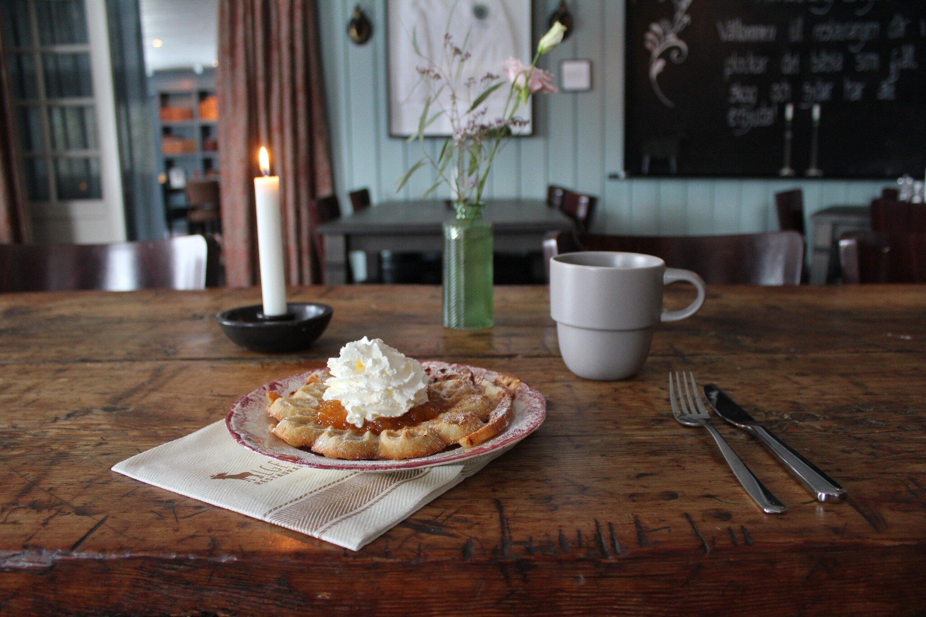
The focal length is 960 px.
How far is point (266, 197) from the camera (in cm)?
87.9
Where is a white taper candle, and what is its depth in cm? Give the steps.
Position in the image: (271, 240)
Edge pixels: (263, 147), (276, 315)
Size in pixels = √((276 − 263)² + (315 − 147)²) = 169 px
Physical size ≈ 15.6 cm
Depth = focal length × physical size ÷ size in pixels = 960 × 15.6 ÷ 169 = 88.6 cm
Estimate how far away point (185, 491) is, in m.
0.566
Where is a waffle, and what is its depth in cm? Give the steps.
Position in the image: (408, 432)
Edge pixels: (272, 428), (513, 408)
Size in pixels = √((513 − 272)² + (428 − 408)²) = 242 px
Physical size ≈ 15.4 cm
Depth = focal length × physical size ÷ size in pixels = 960 × 15.4 ÷ 242 = 61.1 cm
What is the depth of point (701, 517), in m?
0.536
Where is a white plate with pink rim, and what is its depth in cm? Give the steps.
Position in the image: (275, 448)
Edge pixels: (228, 428), (542, 423)
Size in pixels = √((542 − 228)² + (428 − 423)²) = 314 px
Physical size ≈ 19.7 cm
Depth = focal length × physical size ÷ size in pixels = 960 × 19.7 ÷ 314 = 60.2 cm
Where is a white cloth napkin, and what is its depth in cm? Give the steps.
Position in the image: (293, 487)
Edge pixels: (115, 467), (504, 450)
Size in pixels = √((504 − 115)² + (467 − 450)²) = 389 px
Physical size ≈ 23.0 cm
Depth = focal length × physical size ÷ size in pixels = 960 × 23.0 ÷ 389 = 56.8 cm
